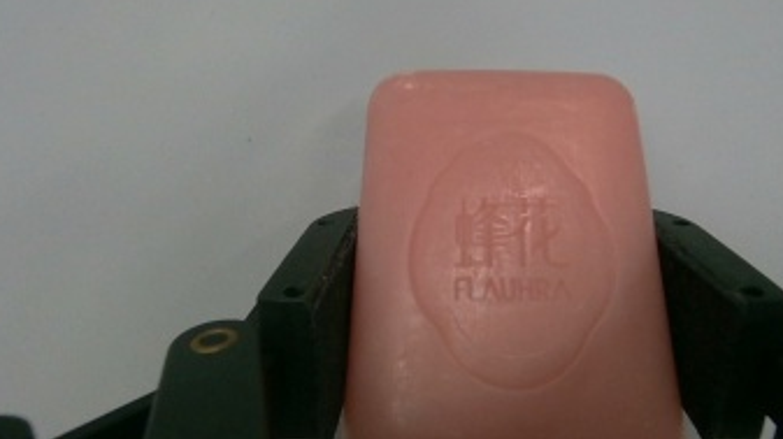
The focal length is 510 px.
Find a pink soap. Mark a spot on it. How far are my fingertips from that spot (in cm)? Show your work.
Where the fingertips would meet: pixel (486, 249), depth ≈ 11.4 cm
Pink soap: pixel (514, 398), depth ≈ 7.3 cm
Forward = object depth - fingertip depth = 7.3 - 11.4 = -4.1 cm
Right of the fingertips ≈ 0.1 cm
Down from the fingertips ≈ 1.9 cm
Distance = √(forward² + right² + down²) = √((-4.1)² + 0.1² + 1.9²) = 4.5 cm
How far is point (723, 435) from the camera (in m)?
0.073
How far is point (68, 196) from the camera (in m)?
0.119
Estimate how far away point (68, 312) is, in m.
0.109
